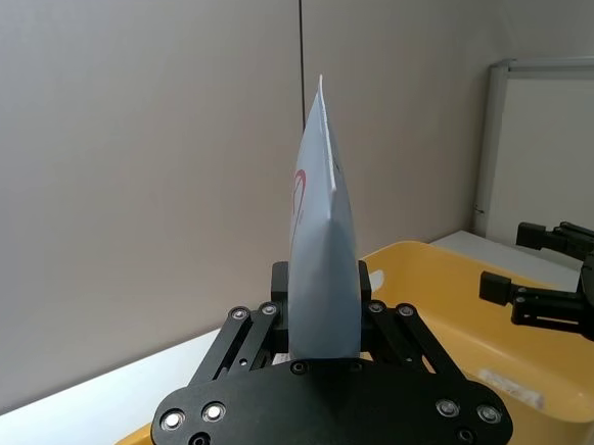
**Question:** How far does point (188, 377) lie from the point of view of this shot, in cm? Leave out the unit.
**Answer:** 52.2

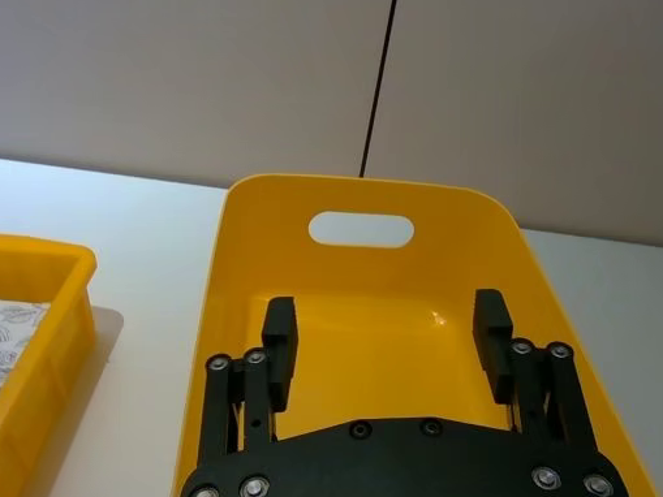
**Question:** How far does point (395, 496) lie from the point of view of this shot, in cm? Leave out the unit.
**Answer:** 10.1

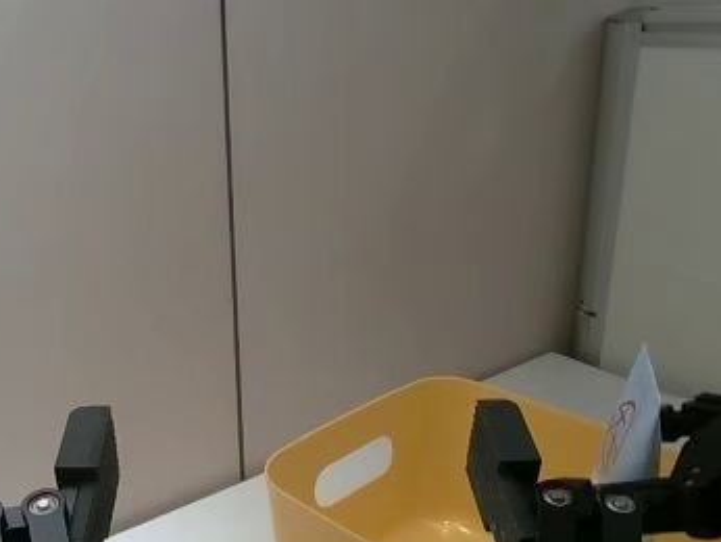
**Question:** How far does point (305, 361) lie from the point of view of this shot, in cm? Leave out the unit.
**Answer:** 72.6

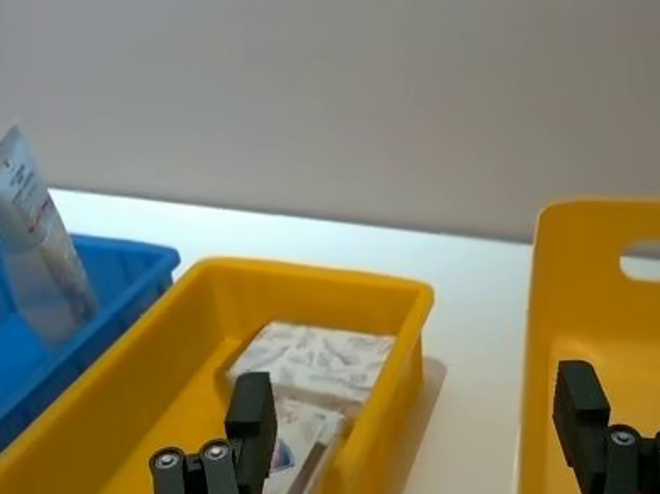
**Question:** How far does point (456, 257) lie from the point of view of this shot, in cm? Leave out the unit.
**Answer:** 60.4

